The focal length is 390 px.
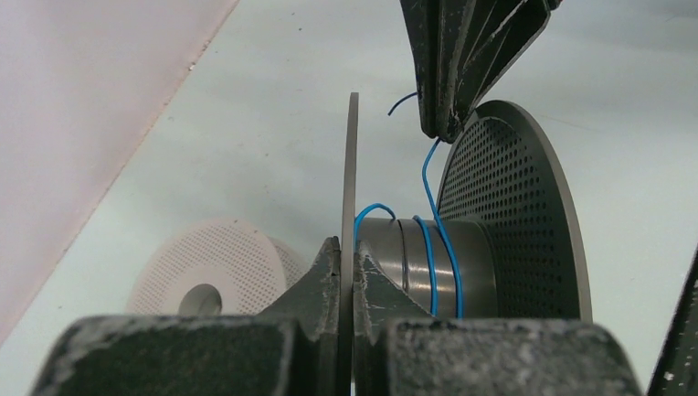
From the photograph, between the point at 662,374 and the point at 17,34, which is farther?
the point at 17,34

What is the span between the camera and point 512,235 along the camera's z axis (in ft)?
0.477

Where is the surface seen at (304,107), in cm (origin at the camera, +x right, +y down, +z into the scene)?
(-6.0, -12.3, 53.6)

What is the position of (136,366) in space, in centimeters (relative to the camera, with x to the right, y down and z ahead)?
(-1.7, 1.4, 3.2)

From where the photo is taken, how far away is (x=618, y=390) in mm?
30

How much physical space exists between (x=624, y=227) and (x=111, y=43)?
2.251 feet

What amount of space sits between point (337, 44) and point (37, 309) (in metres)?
0.585

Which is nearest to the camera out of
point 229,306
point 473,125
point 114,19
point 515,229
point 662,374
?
point 515,229

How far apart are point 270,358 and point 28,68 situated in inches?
25.79

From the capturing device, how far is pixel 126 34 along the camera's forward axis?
0.591m

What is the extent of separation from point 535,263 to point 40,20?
64.4 centimetres

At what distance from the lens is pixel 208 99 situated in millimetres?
619

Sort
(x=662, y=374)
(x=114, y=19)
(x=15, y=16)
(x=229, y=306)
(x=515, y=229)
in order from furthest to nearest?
(x=114, y=19), (x=15, y=16), (x=229, y=306), (x=662, y=374), (x=515, y=229)

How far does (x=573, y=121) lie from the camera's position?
39.4 cm

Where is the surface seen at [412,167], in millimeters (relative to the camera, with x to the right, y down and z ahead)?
(71, -34, 439)

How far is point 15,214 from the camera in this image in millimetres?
550

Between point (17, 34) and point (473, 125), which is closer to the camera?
point (473, 125)

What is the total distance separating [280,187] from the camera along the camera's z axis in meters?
0.497

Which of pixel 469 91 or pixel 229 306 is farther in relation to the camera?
pixel 229 306

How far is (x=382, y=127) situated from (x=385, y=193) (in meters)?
0.087

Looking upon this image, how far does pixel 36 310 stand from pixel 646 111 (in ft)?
2.668

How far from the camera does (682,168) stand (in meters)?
0.342

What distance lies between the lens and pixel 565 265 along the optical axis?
0.111m
